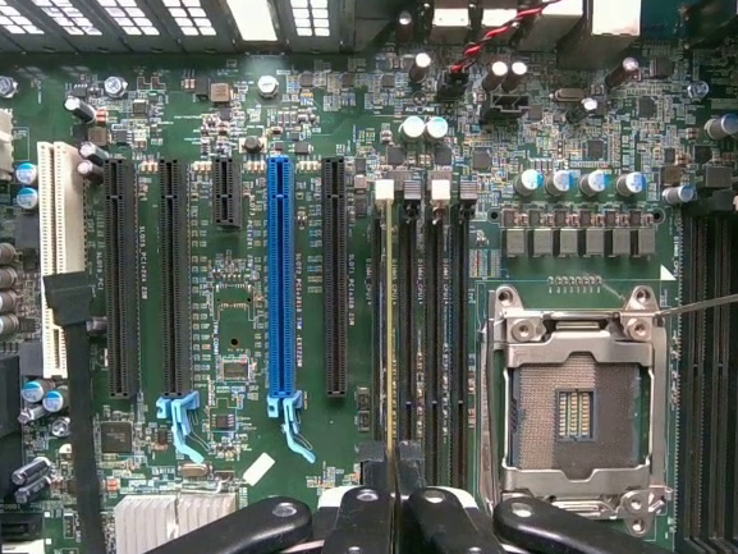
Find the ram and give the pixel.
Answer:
(389, 314)

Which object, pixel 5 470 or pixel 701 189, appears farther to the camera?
pixel 701 189

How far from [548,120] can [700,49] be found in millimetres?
69

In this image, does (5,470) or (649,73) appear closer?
(5,470)

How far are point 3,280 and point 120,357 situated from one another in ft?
0.17

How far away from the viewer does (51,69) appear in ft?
0.64

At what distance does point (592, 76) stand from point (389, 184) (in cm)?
9.8

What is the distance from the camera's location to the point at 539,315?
0.651 ft

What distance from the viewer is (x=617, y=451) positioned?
0.660ft

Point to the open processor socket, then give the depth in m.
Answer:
(576, 403), 0.200 m

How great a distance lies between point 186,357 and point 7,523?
3.76 inches

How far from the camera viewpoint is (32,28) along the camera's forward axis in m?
0.18

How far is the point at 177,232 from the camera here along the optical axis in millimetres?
194

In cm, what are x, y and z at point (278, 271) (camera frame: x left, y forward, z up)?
(3.5, 19.2, 0.2)

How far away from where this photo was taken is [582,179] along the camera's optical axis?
0.659 ft

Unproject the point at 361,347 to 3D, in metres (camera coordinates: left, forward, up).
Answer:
(0.003, 0.200, -0.028)

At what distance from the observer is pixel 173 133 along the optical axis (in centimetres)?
19.7

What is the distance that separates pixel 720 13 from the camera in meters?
0.19
